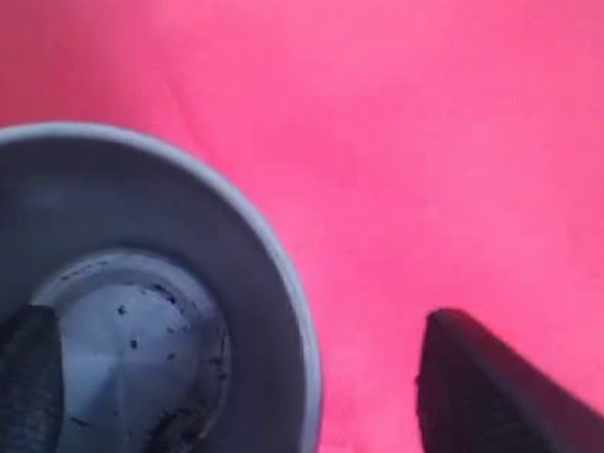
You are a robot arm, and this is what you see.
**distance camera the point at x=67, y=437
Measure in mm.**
Around 173 millimeters.

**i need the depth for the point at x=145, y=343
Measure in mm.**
Around 178 millimeters.

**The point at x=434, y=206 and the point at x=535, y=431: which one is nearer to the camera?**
The point at x=535, y=431.

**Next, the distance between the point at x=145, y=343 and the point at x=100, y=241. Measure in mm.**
Around 28 millimeters.

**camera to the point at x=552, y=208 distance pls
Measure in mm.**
Around 195 millimeters.

